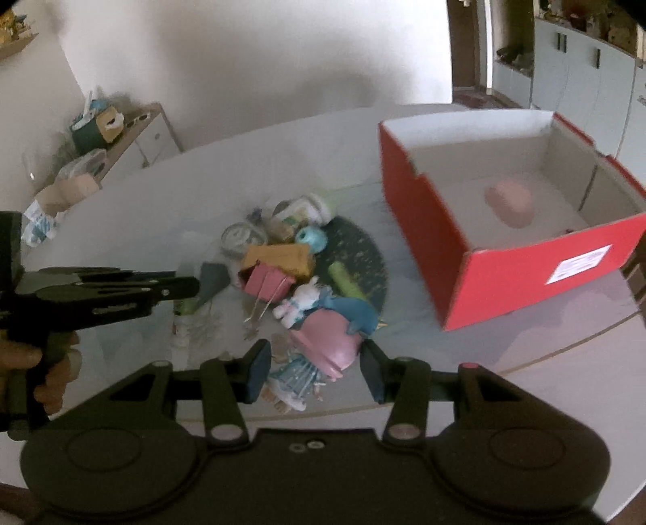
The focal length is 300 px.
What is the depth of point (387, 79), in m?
1.02
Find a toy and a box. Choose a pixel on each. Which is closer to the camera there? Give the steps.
Toy: pixel (290, 310), depth ≈ 27.0 cm
Box: pixel (483, 268), depth ≈ 17.1 cm
Compare the depths: 17.1 < 27.0
Closer to the camera: box
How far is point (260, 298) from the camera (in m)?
0.29
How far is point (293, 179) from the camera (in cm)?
43.4
